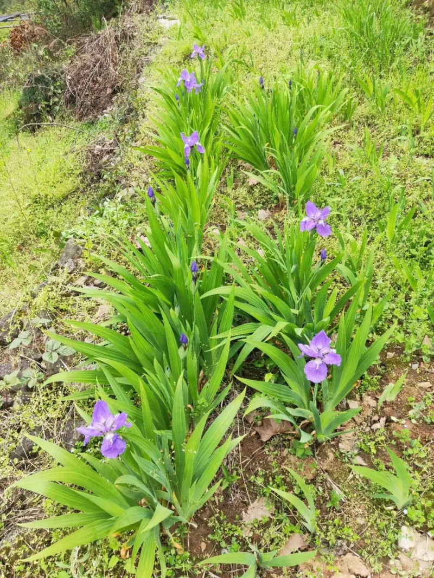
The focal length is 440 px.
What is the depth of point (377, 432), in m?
0.863
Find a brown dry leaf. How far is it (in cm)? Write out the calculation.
Pixel: (272, 428)
Opposite edges: (255, 431), (292, 424)
Size in the image = sqrt((292 - 255)^2 + (431 - 424)^2) = 38 px
Physical size ≈ 7.5 cm
Depth = focal length * physical size / size in the image = 440 * 7.5 / 38 = 86.8 cm
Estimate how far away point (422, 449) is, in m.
0.821
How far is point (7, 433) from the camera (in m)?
1.040
